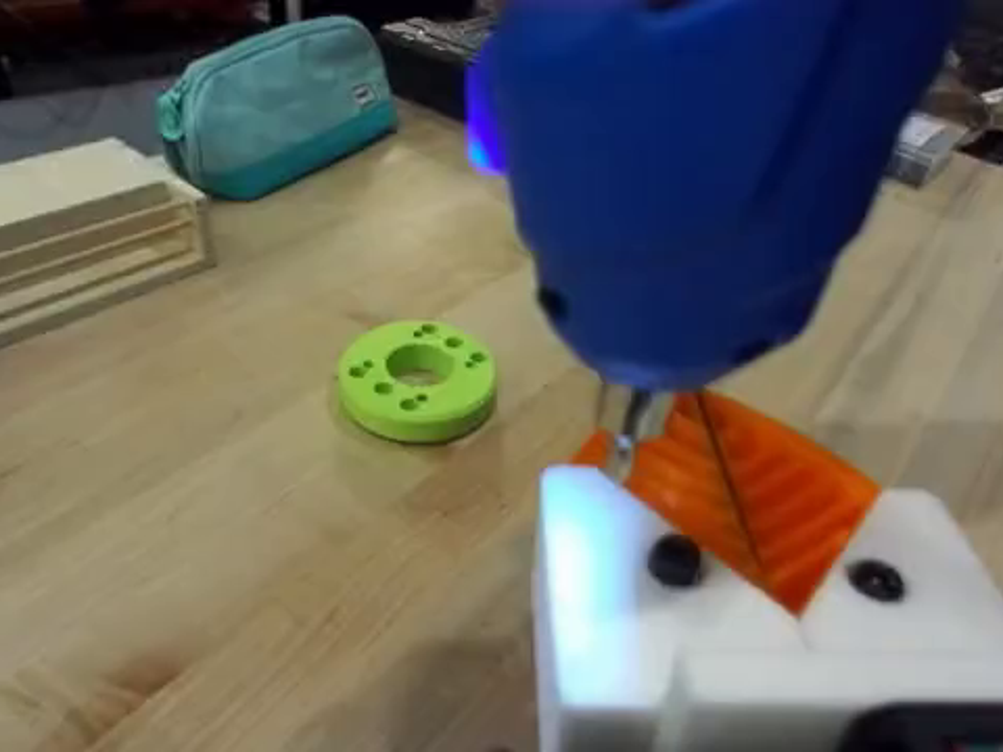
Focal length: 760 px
Before I do anything, I need to know how wide the bright green disc is. (in inches) Answer in JSON.
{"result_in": 3.3}
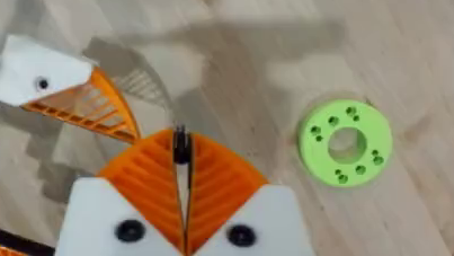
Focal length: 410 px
Before I do anything, I need to know how wide the bright green round plastic disc is. (in inches) Answer in JSON.
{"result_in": 3.5}
